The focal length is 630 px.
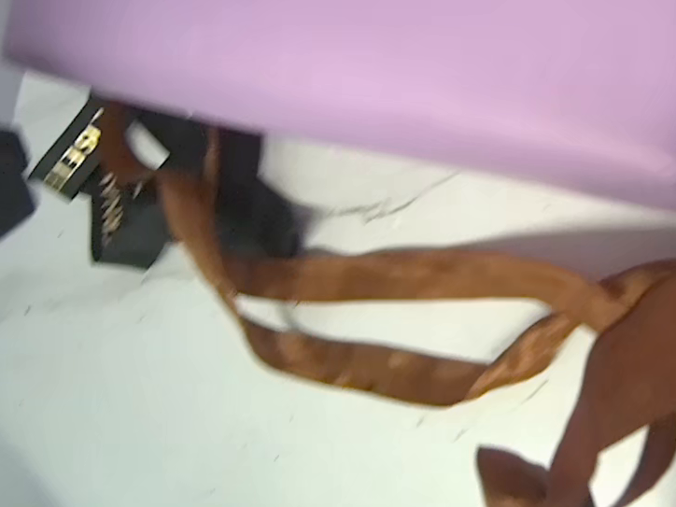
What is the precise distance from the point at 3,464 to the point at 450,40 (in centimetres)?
51.3

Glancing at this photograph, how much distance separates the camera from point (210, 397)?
38.2 centimetres

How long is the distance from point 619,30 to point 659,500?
17.2 centimetres

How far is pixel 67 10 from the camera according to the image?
21.1 centimetres

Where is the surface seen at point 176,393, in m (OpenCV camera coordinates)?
(-0.079, 0.068, 0.404)

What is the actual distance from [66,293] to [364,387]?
0.892 ft

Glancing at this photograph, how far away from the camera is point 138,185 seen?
1.339 ft

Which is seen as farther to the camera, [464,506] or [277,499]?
[277,499]

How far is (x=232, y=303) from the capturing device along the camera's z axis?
32.5 cm

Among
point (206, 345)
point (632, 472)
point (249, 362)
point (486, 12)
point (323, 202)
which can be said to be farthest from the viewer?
point (206, 345)

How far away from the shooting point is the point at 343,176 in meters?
0.318

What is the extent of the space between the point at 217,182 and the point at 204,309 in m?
0.078

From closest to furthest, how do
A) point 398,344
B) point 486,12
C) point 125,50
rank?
point 486,12 → point 125,50 → point 398,344

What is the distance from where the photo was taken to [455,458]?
0.872 feet

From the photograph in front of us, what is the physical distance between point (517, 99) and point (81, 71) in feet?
0.485

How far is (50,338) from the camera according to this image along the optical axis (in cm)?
50.7

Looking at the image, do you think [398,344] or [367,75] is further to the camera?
[398,344]

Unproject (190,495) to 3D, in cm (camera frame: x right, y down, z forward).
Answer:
(-6.7, 11.4, 38.8)

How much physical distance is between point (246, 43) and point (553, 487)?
10.8cm

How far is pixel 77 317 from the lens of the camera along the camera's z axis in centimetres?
48.5

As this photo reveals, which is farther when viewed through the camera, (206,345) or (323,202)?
(206,345)

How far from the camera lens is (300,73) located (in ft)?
0.446

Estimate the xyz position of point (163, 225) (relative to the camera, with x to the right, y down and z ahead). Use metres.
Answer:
(-0.088, -0.018, 0.396)
